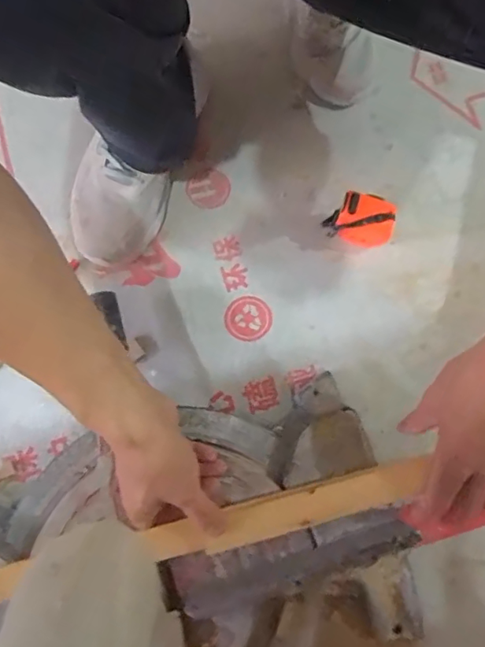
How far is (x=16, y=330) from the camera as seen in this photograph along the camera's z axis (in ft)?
1.010

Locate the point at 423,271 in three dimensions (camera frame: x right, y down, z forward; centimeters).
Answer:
(21.3, -6.0, 61.2)

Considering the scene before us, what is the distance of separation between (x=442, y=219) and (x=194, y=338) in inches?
12.88

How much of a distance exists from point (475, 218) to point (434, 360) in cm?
18.4

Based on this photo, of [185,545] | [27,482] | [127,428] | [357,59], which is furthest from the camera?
[357,59]

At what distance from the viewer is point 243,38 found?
0.659 meters

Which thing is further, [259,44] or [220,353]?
[259,44]

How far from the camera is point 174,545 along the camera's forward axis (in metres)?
0.448

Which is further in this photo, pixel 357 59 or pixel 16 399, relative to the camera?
pixel 357 59

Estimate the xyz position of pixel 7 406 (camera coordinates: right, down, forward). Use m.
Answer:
(-0.257, 0.091, 0.561)

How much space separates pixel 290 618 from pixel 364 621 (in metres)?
0.100

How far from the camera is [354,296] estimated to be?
60.9 centimetres

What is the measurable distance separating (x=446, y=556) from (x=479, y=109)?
21.22 inches

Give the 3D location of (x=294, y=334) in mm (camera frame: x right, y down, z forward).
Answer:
(59, 12, 594)

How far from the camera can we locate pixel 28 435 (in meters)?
0.556

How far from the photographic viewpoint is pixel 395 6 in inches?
18.15

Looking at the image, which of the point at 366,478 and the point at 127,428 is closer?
the point at 127,428

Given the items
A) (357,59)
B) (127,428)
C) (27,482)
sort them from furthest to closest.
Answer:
(357,59), (27,482), (127,428)

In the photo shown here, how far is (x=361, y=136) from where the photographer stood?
0.657m

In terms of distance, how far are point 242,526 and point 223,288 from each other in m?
0.271

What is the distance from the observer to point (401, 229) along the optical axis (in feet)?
2.041

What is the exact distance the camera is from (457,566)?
534 mm

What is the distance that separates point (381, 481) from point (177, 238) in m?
0.354
